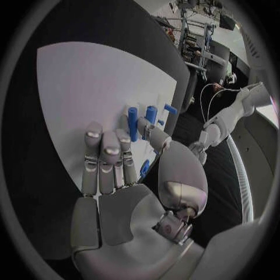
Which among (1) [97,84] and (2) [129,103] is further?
(2) [129,103]

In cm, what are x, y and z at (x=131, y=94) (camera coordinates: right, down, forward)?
(-1.1, -6.0, 12.3)

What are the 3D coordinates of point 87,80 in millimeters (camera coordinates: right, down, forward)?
(-55, -51, 64)

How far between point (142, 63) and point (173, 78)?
0.183 meters

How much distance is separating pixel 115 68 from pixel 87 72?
0.121 feet

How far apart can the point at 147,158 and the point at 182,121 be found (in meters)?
2.005

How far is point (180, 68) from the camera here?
254mm

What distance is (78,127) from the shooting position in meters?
0.078

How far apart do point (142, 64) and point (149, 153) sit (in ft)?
0.929

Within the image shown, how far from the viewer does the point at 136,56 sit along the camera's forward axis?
97mm

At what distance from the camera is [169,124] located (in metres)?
0.455

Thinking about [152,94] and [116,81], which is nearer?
[116,81]

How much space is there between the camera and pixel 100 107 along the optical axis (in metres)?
0.092

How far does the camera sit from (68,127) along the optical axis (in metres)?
0.066

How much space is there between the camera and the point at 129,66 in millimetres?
96

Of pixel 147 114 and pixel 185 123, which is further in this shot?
pixel 185 123

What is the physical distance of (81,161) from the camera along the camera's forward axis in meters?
0.097
